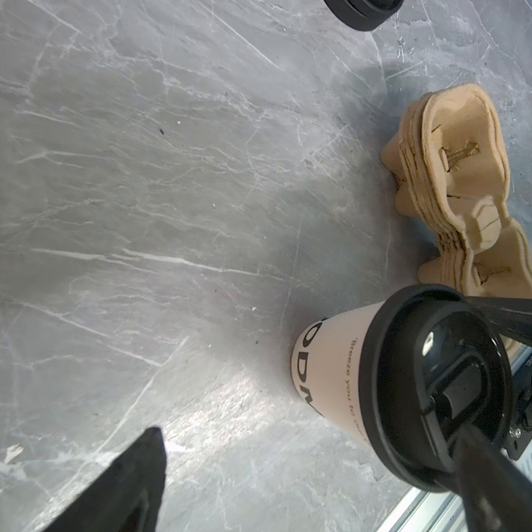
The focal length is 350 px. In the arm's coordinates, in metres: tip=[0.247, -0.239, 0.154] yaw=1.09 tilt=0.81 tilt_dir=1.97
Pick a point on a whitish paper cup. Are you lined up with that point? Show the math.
Whitish paper cup: pixel (333, 374)
Where the gripper would land if lowered straight down: (186, 362)
Error right in the picture ≈ 0.058 m
Error up in the picture ≈ 0.000 m
Picture right, in the arm's axes = (cos(yaw), sin(yaw)) = (cos(1.09), sin(1.09)) = (0.462, 0.887)
Picture up, in the arm's axes = (-sin(yaw), cos(yaw)) = (-0.887, 0.462)
Move = error right × picture right + error up × picture up = 0.058 × (0.462, 0.887) + 0.000 × (-0.887, 0.462) = (0.027, 0.051) m
New position = tip + move = (0.247, -0.239) + (0.027, 0.051) = (0.274, -0.188) m
Distance to move = √(0.027² + 0.051²) = 0.058 m
Lined up (within 0.02 m)? 0.058 ≥ 0.02, so no
